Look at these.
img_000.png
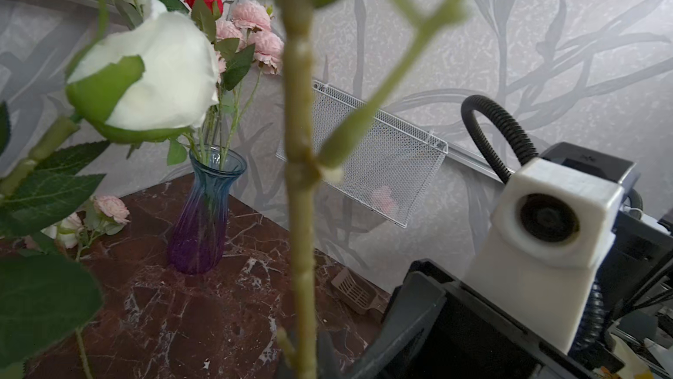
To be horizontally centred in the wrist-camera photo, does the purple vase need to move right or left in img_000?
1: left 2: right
2
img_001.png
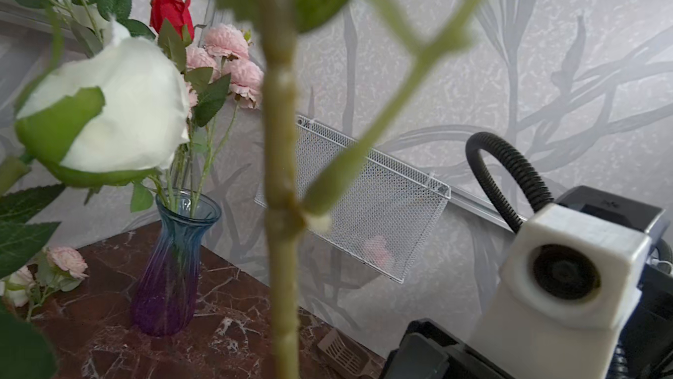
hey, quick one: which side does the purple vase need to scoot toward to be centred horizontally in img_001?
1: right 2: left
1
